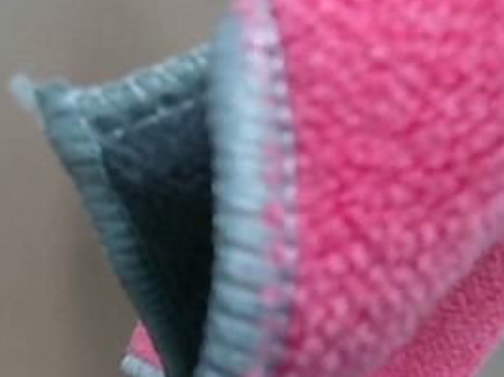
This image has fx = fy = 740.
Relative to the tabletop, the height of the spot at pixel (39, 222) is zero centimetres.
